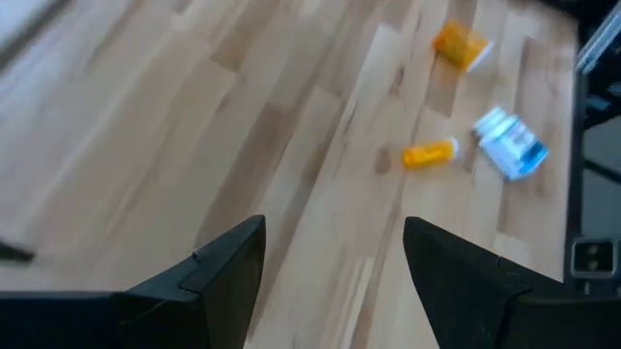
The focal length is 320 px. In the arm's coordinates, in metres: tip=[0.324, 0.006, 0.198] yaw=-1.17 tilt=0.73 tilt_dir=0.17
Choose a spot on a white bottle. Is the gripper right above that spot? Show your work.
White bottle: pixel (511, 145)
Going straight down, the gripper lands at: (278, 272)
Gap right in the picture ≈ 0.265 m
Gap up in the picture ≈ 0.144 m
Picture right, in the arm's axes = (cos(yaw), sin(yaw)) = (cos(-1.17), sin(-1.17)) = (0.390, -0.921)
Picture up, in the arm's axes = (-sin(yaw), cos(yaw)) = (0.921, 0.390)
Move = gap right * picture right + gap up * picture up = 0.265 * (0.390, -0.921) + 0.144 * (0.921, 0.390) = (0.236, -0.188) m
Goal = tip + move = (0.324, 0.006) + (0.236, -0.188) = (0.560, -0.182) m
Length of the move = sqrt(0.236^2 + (-0.188)^2) = 0.302 m
Lined up (within 0.02 m)? 0.302 >= 0.02, so no
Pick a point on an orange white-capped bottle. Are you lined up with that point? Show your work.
Orange white-capped bottle: pixel (441, 150)
Going straight down, the gripper lands at: (278, 272)
Gap right in the picture ≈ 0.182 m
Gap up in the picture ≈ 0.138 m
Picture right, in the arm's axes = (cos(yaw), sin(yaw)) = (cos(-1.17), sin(-1.17)) = (0.390, -0.921)
Picture up, in the arm's axes = (-sin(yaw), cos(yaw)) = (0.921, 0.390)
Move = gap right * picture right + gap up * picture up = 0.182 * (0.390, -0.921) + 0.138 * (0.921, 0.390) = (0.198, -0.114) m
Goal = tip + move = (0.324, 0.006) + (0.198, -0.114) = (0.522, -0.108) m
Length of the move = sqrt(0.198^2 + (-0.114)^2) = 0.228 m
Lined up (within 0.02 m)? 0.228 >= 0.02, so no
